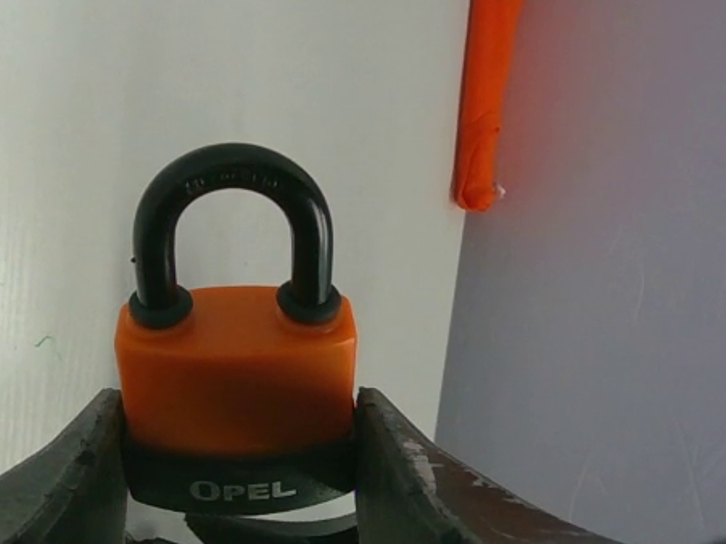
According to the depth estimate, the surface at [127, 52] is 0.354 meters from the camera.
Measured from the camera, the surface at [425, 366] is 0.723 meters away.
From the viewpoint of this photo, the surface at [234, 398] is 0.116 meters away.
